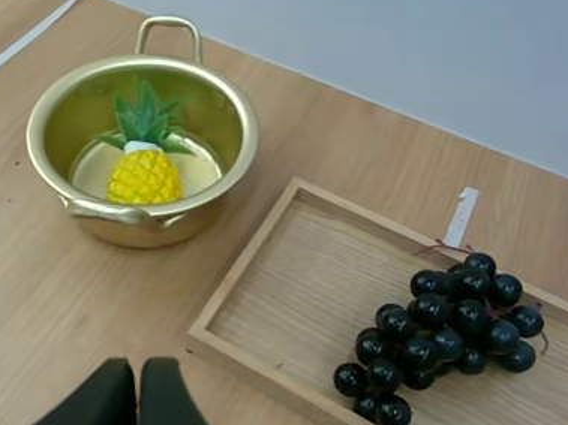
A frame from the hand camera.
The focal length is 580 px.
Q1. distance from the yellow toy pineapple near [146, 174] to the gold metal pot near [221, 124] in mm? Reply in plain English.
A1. The yellow toy pineapple near [146, 174] and the gold metal pot near [221, 124] are 91 mm apart.

